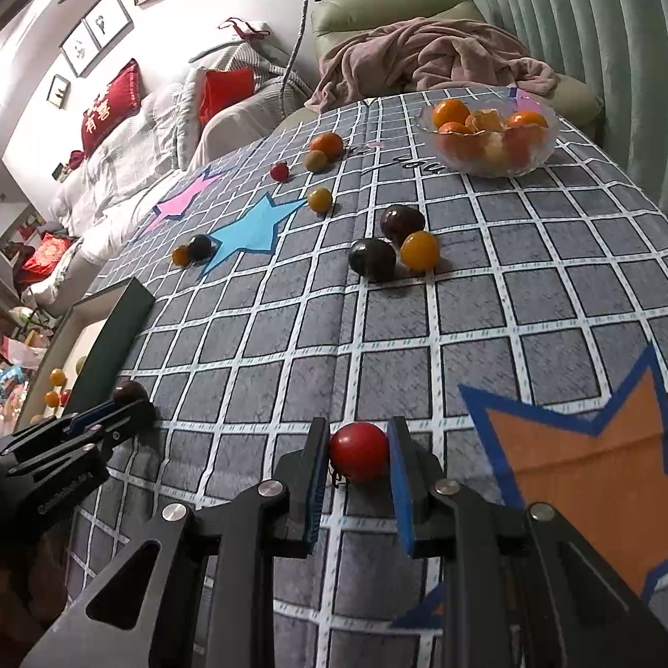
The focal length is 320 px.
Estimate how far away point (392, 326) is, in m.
0.166
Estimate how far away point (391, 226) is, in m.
0.190
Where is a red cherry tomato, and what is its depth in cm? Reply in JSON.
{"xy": [358, 450], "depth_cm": 10.8}
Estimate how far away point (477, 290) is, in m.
0.162
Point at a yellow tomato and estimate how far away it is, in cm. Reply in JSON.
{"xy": [419, 250], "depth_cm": 17.1}
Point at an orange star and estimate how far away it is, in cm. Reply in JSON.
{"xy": [598, 471], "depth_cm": 9.3}
